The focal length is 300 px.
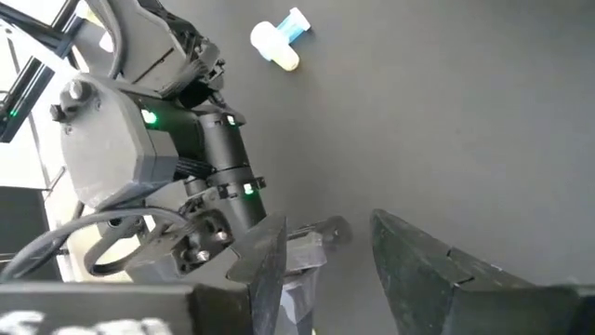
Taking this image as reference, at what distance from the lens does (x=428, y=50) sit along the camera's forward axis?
0.932ft

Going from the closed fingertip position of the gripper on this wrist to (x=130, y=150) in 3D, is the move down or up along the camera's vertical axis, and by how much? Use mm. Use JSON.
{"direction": "up", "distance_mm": 29}

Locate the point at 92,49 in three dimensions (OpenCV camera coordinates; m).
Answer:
(-0.389, -0.225, 0.560)

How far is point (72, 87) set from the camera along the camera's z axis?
0.175m

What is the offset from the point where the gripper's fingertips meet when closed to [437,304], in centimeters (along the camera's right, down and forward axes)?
(1.9, 1.0, -4.6)

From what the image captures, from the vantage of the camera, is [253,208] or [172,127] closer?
[172,127]

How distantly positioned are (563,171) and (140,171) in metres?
0.297

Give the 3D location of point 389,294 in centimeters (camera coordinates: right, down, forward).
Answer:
(2.7, 3.7, 8.9)

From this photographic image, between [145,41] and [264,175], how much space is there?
177 millimetres

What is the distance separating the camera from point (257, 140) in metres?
0.361

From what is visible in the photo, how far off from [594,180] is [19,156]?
329.7 cm

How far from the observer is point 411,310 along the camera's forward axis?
0.075 m

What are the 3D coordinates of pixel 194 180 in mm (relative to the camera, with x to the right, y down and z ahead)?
(-81, 8, 233)

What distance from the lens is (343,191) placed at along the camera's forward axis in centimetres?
30.4

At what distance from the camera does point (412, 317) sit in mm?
75

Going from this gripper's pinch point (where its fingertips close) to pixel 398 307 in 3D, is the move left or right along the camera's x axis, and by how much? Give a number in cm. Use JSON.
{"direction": "right", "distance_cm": 1.7}

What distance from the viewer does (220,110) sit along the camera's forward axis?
9.83 inches

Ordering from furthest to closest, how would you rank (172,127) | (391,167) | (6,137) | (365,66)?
1. (6,137)
2. (365,66)
3. (391,167)
4. (172,127)

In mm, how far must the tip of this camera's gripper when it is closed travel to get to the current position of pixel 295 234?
97

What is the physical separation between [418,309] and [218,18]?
44.7 cm

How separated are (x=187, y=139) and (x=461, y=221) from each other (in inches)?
9.10

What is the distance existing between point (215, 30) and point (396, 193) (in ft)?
1.086

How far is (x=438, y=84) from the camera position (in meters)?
0.276

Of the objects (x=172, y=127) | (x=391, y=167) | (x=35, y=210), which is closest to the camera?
(x=172, y=127)

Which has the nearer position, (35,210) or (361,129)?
(361,129)

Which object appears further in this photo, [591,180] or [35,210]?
[35,210]

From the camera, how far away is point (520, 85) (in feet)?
0.810
